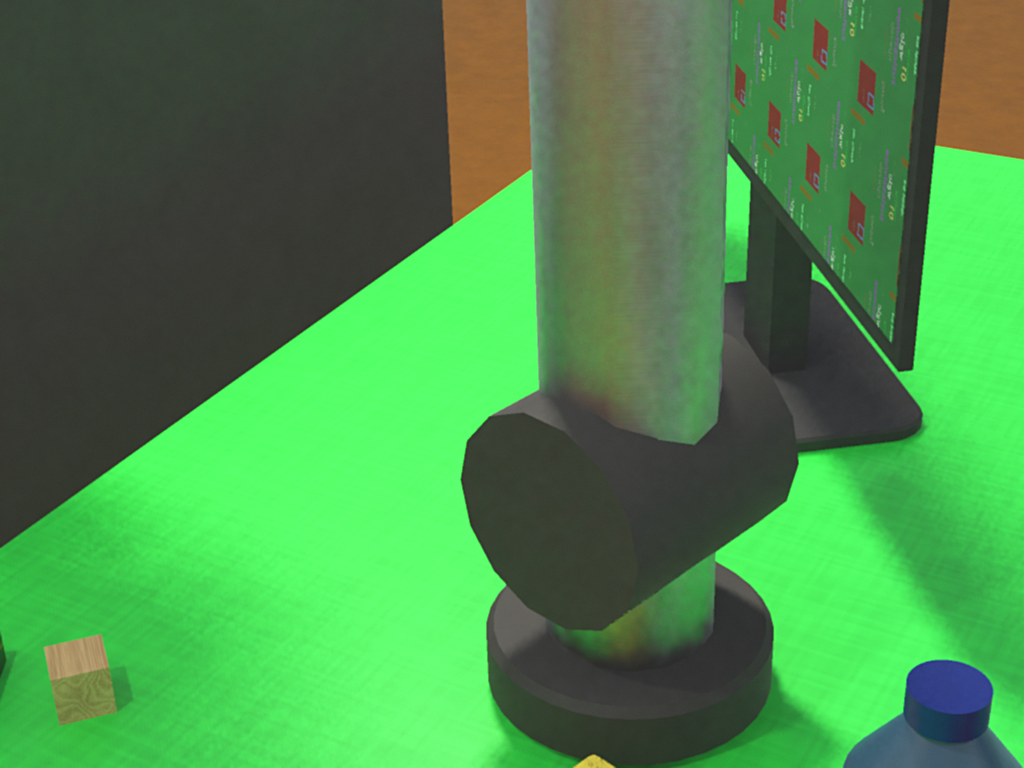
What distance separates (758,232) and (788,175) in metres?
0.108

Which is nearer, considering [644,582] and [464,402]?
[644,582]

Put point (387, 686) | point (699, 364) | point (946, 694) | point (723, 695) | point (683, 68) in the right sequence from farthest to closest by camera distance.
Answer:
point (387, 686)
point (723, 695)
point (699, 364)
point (683, 68)
point (946, 694)

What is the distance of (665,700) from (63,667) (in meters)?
0.288

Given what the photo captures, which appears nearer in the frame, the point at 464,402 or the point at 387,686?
the point at 387,686

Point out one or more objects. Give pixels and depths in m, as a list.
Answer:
- monitor (841,198): 0.886 m

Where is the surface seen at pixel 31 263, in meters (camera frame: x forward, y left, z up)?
(1.227, 0.346, 0.087)

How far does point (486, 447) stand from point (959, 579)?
0.980 ft

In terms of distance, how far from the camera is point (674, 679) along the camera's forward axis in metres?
0.785

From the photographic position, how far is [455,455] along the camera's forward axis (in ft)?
3.381

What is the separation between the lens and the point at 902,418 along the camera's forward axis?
3.394ft

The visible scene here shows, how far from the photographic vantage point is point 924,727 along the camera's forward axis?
0.595 metres

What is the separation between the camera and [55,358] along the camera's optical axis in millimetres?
1271

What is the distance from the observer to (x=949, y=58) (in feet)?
13.870

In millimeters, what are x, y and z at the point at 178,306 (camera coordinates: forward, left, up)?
(1388, 271, 63)

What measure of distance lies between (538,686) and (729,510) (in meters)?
0.122

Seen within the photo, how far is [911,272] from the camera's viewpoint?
808mm

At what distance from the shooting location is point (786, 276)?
3.464ft
